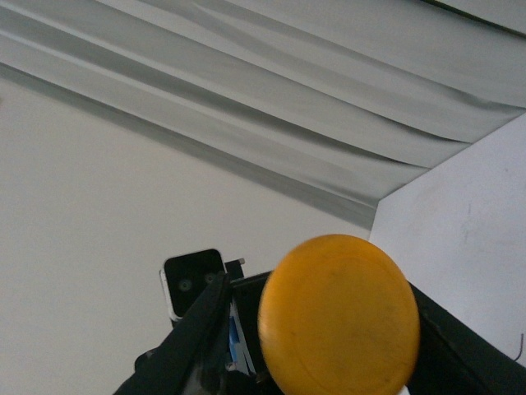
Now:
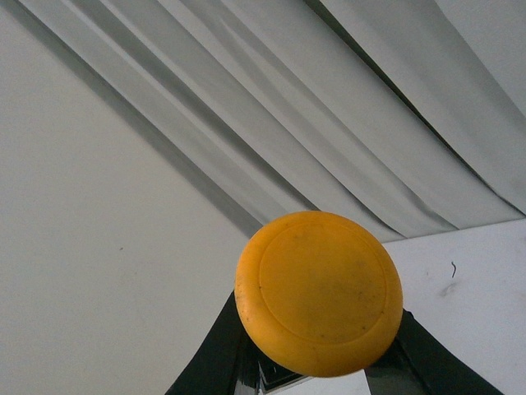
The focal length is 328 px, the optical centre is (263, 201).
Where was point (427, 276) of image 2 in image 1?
[508, 174]
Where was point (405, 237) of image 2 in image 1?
[469, 143]
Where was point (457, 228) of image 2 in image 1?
[525, 109]
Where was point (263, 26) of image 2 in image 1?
out of view
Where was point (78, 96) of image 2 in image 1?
[112, 135]
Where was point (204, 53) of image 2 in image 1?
[194, 43]
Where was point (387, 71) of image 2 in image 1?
out of view
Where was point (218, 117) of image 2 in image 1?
[233, 100]
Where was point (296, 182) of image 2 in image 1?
[332, 131]
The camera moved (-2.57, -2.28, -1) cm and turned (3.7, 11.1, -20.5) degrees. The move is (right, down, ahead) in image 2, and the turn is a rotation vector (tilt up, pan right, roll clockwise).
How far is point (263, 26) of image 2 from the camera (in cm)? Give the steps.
Match in image 1: out of view, so can't triangulate
Depth by eye ≈ 43.0 cm
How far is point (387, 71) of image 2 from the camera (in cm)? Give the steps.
Match in image 1: out of view, so can't triangulate
Depth by eye ≈ 39.3 cm
